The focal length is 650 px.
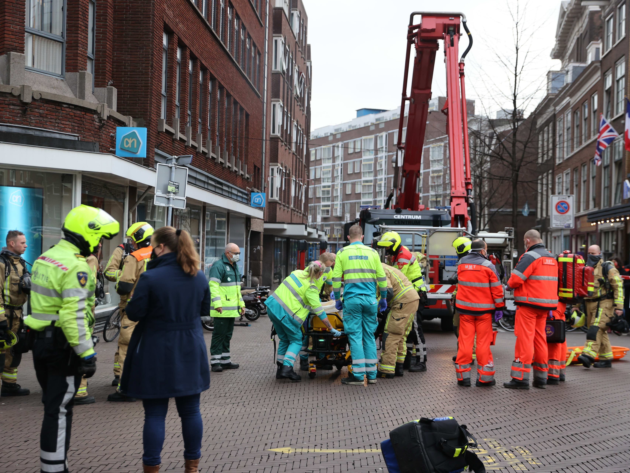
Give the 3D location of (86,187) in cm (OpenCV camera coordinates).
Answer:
(-441, -94, 1256)

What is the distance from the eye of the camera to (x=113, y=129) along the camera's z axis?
44.0ft

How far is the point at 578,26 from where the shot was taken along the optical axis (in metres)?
40.4

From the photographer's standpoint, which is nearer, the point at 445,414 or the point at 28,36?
the point at 445,414

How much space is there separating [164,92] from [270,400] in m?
11.6

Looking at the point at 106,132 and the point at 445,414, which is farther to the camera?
the point at 106,132

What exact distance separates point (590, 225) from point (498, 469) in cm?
2872

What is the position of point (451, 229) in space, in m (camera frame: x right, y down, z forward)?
(2.99, -0.15, 14.37)

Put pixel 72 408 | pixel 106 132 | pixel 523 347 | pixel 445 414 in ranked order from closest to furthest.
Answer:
pixel 72 408, pixel 445 414, pixel 523 347, pixel 106 132

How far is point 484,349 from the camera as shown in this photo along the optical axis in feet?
27.2

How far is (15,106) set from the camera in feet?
35.7

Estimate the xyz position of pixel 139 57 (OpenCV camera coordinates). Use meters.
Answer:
(-4.03, -4.12, 14.97)

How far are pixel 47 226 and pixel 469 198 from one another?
8907mm

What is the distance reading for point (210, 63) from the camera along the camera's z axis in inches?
828

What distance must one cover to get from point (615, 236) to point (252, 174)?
51.5ft

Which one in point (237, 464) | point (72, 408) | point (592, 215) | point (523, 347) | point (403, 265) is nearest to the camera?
point (72, 408)

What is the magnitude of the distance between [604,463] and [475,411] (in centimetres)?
185

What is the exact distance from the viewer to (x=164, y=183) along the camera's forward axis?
9638 mm

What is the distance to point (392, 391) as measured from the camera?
8.02m

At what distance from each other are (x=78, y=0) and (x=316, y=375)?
27.9 feet

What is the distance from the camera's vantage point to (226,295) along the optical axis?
9.16 m

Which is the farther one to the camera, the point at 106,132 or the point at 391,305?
the point at 106,132

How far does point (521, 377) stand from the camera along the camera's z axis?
328 inches
